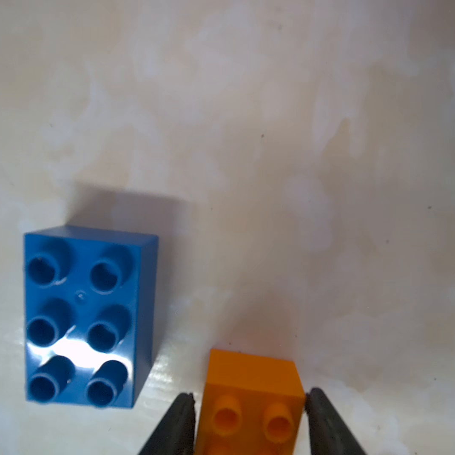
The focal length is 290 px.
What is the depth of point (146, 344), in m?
0.100
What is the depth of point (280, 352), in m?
0.111
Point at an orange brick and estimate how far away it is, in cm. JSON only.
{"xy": [253, 402], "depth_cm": 8.6}
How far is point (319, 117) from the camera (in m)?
0.100
